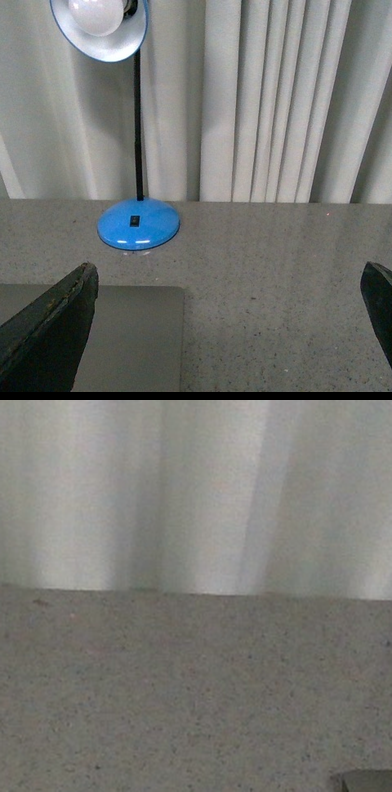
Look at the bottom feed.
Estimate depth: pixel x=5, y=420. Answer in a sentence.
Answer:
Pixel x=5, y=420 appears at a camera distance of 55.8 cm.
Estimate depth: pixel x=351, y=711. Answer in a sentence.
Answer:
Pixel x=351, y=711 appears at a camera distance of 52.9 cm.
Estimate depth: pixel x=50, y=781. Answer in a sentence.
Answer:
Pixel x=50, y=781 appears at a camera distance of 41.7 cm.
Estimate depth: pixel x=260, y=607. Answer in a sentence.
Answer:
Pixel x=260, y=607 appears at a camera distance of 65.1 cm.
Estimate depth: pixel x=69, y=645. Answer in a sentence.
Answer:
Pixel x=69, y=645 appears at a camera distance of 55.1 cm.
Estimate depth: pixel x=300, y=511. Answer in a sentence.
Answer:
Pixel x=300, y=511 appears at a camera distance of 64.6 cm.
